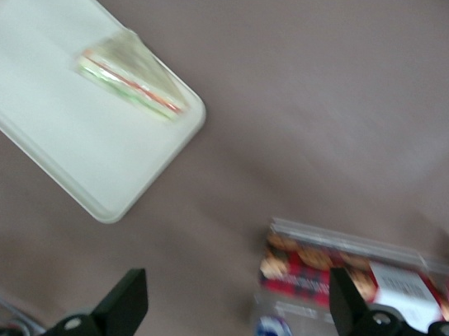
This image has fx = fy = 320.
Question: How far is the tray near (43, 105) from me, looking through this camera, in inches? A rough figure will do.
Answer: 20 inches

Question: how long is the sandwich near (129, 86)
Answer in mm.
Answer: 138 millimetres

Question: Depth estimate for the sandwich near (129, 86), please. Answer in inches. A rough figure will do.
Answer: 17 inches

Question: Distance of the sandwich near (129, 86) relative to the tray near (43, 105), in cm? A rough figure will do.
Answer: 20 centimetres

